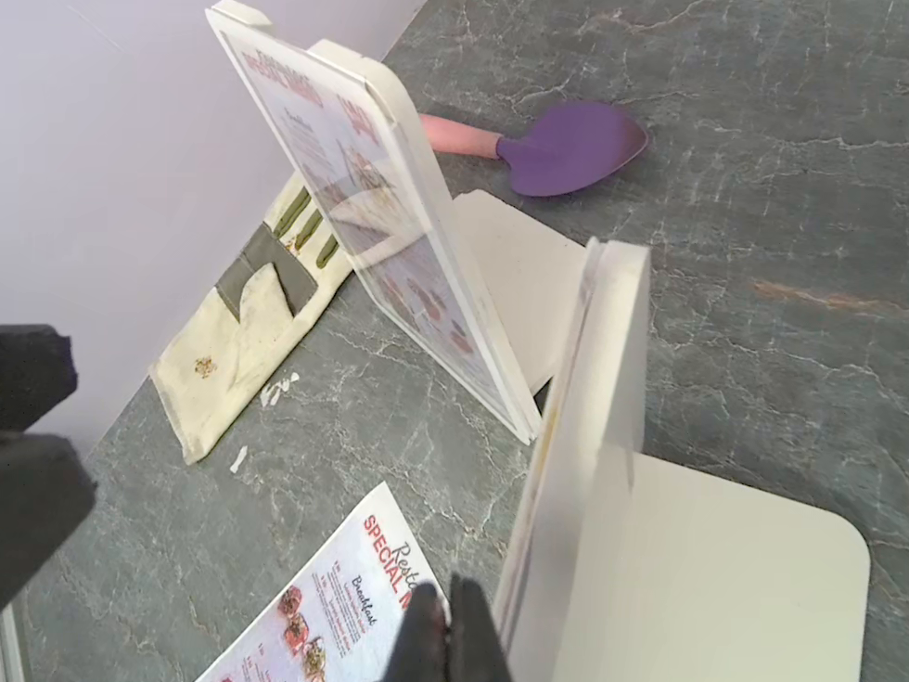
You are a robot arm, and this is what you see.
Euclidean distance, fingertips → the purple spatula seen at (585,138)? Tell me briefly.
The fingertips are 35.2 cm from the purple spatula.
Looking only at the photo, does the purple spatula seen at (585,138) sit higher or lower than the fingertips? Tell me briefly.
In the photo, the purple spatula seen at (585,138) appears higher than the fingertips.
